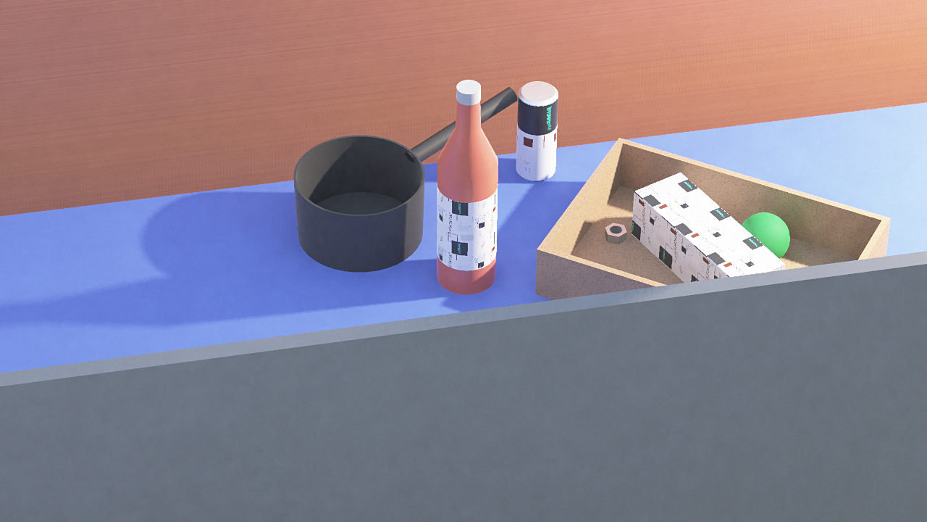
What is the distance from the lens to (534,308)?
3.006m

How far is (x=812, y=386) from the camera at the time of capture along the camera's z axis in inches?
123.82

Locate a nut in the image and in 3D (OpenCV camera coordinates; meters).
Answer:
[615,233], at (0.199, -0.035, 3.861)

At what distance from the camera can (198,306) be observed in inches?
148.30

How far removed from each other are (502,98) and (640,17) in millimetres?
297

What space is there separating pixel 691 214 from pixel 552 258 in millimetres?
197

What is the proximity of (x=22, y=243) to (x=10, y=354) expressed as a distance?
0.721 feet

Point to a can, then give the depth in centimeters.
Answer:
(537, 131), 391.1 centimeters

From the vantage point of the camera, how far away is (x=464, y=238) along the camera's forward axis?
3730mm

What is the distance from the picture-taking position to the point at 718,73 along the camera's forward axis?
4.194 meters

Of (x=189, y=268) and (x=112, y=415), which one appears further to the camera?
(x=189, y=268)

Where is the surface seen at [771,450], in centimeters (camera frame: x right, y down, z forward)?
(33.2, 20.4, 319.3)

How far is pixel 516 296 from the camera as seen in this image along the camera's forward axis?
12.425ft

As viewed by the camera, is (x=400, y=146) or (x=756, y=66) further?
(x=756, y=66)

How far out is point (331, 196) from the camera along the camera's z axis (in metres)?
3.934

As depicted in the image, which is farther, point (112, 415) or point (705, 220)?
point (705, 220)

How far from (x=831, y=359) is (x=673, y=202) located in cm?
72.4

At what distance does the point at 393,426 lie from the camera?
305.3 cm

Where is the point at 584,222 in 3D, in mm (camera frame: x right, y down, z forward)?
(158, -51, 3864)
